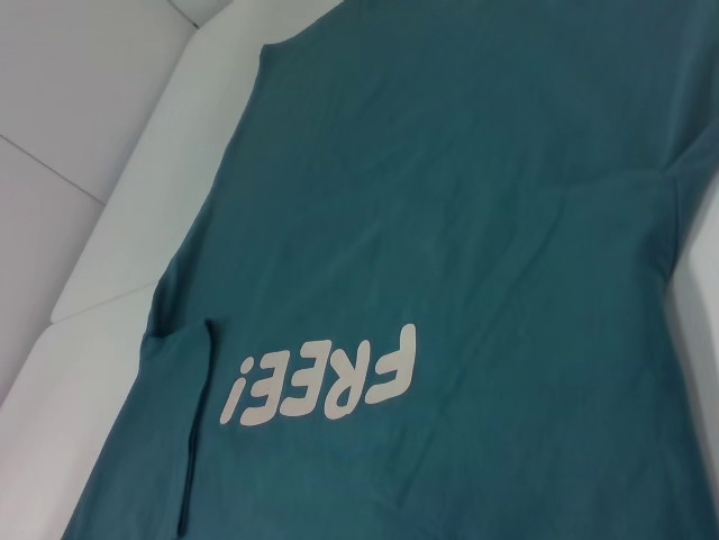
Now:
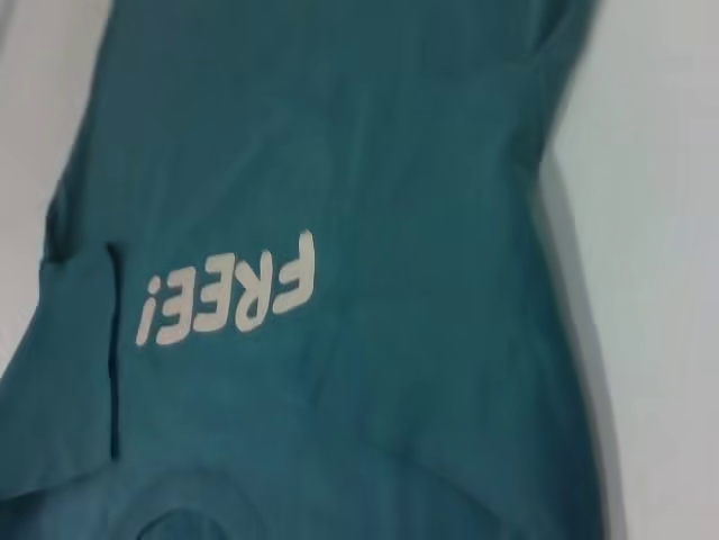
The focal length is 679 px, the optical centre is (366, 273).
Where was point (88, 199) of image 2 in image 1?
[197, 280]
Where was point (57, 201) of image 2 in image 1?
[168, 277]
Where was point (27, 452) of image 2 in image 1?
[93, 523]
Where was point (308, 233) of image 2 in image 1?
[411, 326]
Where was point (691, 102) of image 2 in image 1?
out of view
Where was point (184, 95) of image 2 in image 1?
[303, 190]
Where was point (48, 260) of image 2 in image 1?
[151, 334]
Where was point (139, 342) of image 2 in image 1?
[223, 421]
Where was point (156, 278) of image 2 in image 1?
[250, 359]
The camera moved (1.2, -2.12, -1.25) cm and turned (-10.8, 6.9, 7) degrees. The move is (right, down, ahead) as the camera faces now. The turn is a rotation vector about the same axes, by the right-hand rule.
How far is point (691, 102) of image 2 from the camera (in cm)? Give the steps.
In image 1: out of view, so can't triangulate
Depth by eye ≈ 28.2 cm
